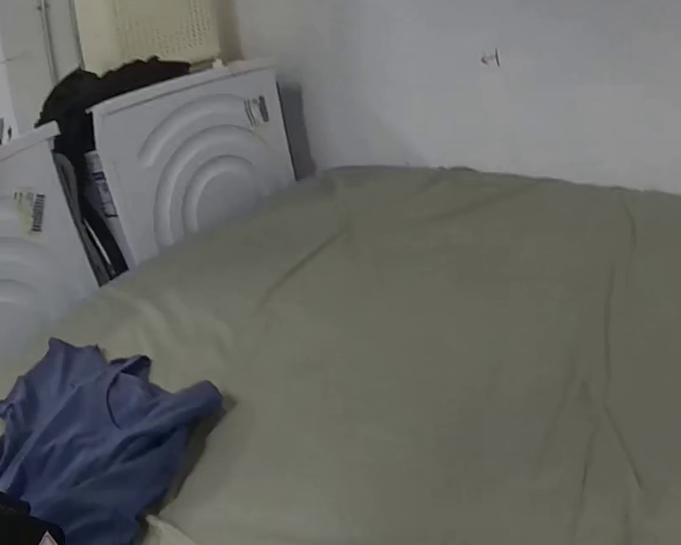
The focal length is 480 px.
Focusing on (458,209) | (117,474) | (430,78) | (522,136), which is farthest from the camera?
(430,78)

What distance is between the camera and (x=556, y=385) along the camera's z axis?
36.1 centimetres

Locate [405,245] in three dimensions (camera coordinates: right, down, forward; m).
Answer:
(0.094, -0.040, 0.696)

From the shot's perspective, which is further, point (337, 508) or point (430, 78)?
point (430, 78)

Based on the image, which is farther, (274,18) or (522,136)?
(274,18)

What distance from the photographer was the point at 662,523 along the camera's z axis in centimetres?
21.8

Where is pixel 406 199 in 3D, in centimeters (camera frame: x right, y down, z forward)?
(12.2, -14.0, 90.7)

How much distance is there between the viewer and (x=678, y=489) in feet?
0.770

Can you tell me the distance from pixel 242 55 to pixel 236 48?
3.9 cm

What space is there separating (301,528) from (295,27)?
4.616ft

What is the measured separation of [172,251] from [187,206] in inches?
10.16

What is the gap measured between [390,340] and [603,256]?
31.0 centimetres

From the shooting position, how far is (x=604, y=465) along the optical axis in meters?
0.274

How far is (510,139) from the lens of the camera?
3.516ft

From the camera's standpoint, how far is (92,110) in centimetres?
94.2

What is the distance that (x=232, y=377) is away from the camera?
494mm

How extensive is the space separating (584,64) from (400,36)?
0.479 meters

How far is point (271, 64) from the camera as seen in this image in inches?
51.36

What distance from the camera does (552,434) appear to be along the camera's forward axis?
31.4 centimetres

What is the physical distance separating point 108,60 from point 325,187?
73.4 centimetres

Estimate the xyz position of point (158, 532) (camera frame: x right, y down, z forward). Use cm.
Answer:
(-15.5, 19.0, 32.6)

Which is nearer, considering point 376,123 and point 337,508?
point 337,508

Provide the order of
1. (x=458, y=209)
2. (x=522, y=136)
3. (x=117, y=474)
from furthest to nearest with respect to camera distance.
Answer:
(x=522, y=136), (x=458, y=209), (x=117, y=474)
